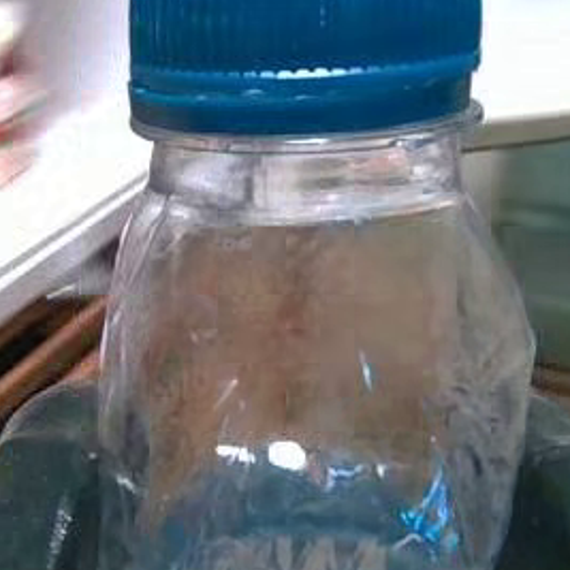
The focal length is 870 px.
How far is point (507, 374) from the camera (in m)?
0.076
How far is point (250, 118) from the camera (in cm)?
6.7
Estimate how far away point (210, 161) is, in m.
0.071
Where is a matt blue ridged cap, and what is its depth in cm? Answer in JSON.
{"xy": [304, 37], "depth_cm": 6.4}
